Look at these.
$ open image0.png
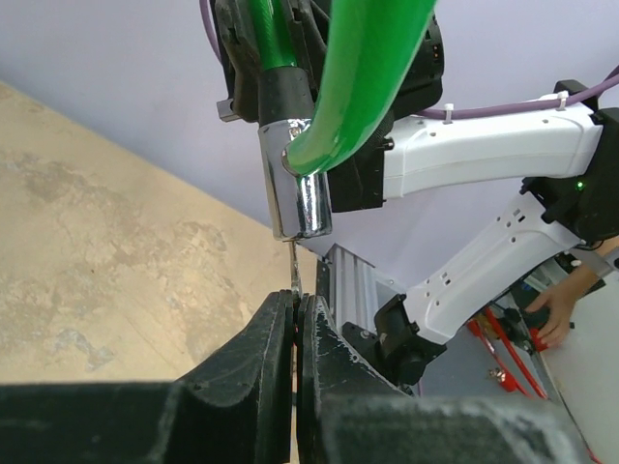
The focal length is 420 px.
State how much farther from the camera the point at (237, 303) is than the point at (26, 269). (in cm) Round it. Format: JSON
{"result_cm": 14}
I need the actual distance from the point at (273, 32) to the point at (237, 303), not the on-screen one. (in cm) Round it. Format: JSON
{"result_cm": 48}
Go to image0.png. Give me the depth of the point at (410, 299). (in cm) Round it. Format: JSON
{"result_cm": 53}
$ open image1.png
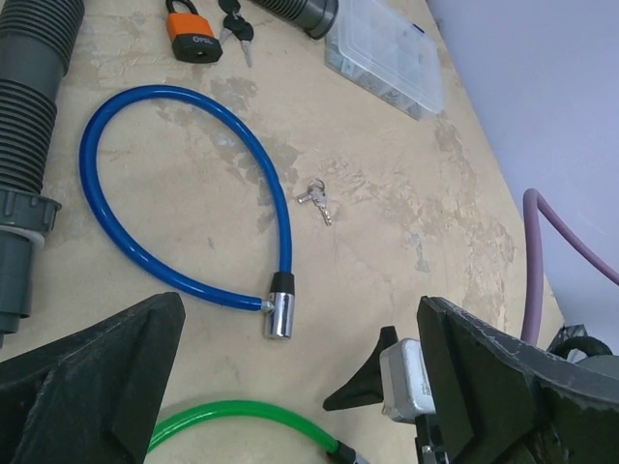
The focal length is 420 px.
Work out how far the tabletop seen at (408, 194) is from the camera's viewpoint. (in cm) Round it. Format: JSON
{"result_cm": 59}
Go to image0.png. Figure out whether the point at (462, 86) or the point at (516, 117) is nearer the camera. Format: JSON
{"result": "point at (516, 117)"}
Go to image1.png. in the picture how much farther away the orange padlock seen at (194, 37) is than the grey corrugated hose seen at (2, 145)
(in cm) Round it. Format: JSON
{"result_cm": 14}
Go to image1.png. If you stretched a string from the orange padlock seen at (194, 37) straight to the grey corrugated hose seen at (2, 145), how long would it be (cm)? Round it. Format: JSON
{"result_cm": 21}
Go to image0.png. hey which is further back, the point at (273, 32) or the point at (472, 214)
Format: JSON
{"result": "point at (472, 214)"}
